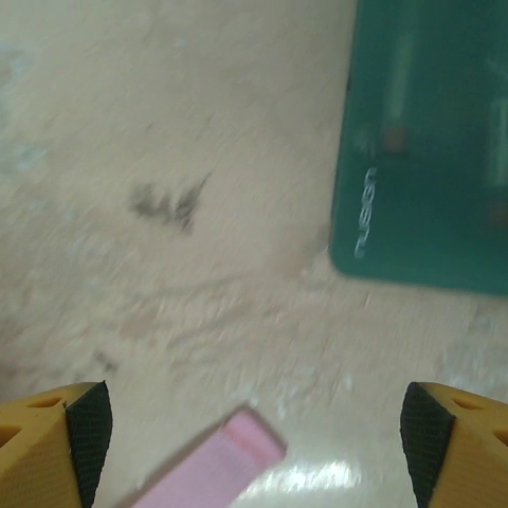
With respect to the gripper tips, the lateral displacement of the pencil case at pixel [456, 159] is six centimetres to the right.
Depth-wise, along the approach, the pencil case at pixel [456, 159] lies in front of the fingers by five centimetres.
